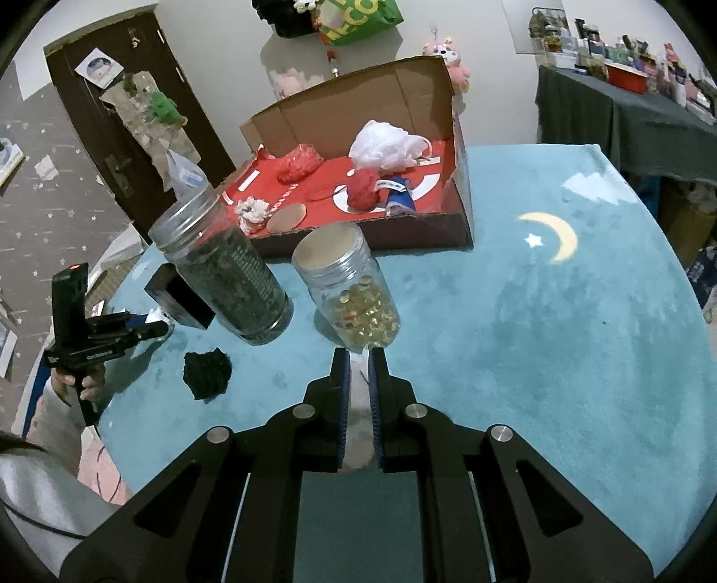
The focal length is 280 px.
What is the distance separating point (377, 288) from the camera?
15.3cm

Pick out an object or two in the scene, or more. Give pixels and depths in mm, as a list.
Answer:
- black tuft (207, 372): 187 mm
- dark jar (229, 278): 176 mm
- bead jar (354, 292): 144 mm

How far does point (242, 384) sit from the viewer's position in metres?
0.198

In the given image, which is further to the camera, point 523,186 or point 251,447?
point 523,186

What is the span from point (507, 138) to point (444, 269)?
1.258 m

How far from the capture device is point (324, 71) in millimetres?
1035

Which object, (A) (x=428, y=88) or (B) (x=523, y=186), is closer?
(B) (x=523, y=186)

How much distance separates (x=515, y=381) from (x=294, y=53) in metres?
1.510

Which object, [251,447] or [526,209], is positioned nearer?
[251,447]

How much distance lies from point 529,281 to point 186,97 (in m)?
1.934

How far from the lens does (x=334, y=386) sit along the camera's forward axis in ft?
0.298

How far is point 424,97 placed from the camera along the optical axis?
32.6 cm

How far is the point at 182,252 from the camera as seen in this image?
15.0 centimetres

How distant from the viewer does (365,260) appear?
14.1 centimetres

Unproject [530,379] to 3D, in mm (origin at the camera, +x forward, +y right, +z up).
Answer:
(127, 99, -53)

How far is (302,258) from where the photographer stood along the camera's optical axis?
14.3 centimetres

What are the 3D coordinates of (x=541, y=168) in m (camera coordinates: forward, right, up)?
(0.255, 0.221, 0.140)

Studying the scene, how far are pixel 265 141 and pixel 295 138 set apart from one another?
0.067 metres
